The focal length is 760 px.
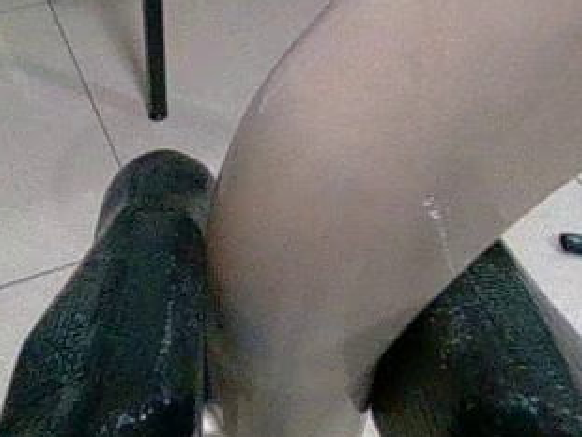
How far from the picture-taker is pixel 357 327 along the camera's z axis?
68 millimetres

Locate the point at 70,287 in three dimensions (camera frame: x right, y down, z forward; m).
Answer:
(-0.020, 0.006, 0.067)

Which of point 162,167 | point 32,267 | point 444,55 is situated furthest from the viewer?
point 32,267

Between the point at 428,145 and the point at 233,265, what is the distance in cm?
2.2

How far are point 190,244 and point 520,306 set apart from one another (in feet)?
0.096

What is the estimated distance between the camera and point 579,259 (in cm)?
88.0

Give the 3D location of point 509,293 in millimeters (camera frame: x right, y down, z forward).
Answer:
(18, 6, 65)

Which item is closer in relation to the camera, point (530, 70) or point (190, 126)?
point (530, 70)

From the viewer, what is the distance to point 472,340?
0.201 feet

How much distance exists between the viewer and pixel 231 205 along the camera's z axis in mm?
69

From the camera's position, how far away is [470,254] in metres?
0.065

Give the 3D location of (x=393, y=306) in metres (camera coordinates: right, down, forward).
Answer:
(0.009, 0.007, 0.067)

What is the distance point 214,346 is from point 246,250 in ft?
0.050

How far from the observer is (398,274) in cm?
6.4

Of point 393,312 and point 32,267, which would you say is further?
point 32,267

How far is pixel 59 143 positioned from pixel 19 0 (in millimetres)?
315

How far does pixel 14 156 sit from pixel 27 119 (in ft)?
0.216

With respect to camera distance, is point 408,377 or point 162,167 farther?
point 162,167

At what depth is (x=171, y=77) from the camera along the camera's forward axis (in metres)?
1.017

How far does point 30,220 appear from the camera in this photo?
863mm

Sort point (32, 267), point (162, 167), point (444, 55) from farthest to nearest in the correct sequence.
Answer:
point (32, 267) → point (162, 167) → point (444, 55)

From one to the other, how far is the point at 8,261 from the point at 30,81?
11.40 inches

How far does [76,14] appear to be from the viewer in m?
1.090
